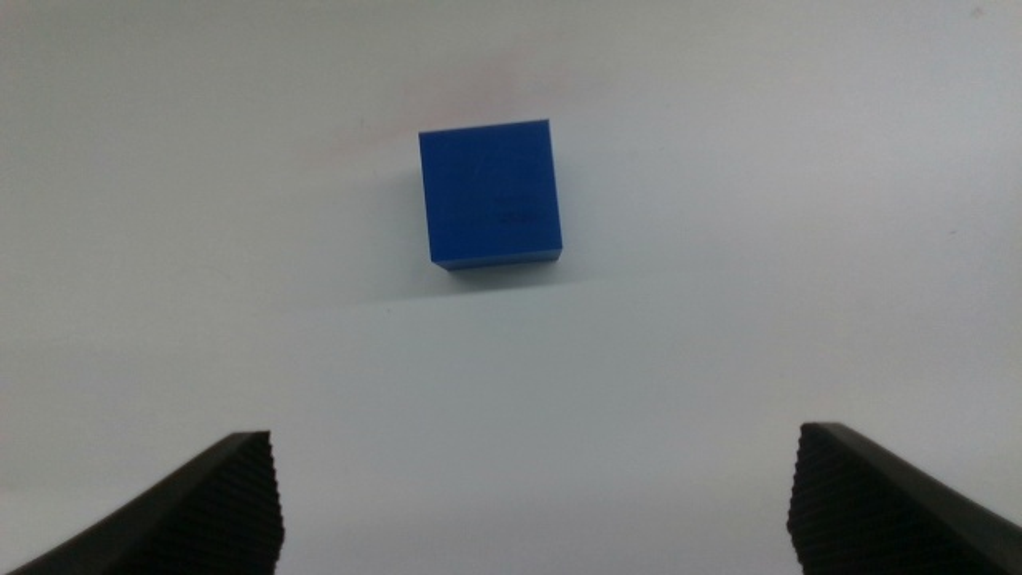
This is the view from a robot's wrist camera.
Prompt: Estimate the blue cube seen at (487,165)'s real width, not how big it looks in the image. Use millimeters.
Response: Close to 47mm.

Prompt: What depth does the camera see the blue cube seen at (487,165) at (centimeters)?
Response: Somewhere near 26.5cm.

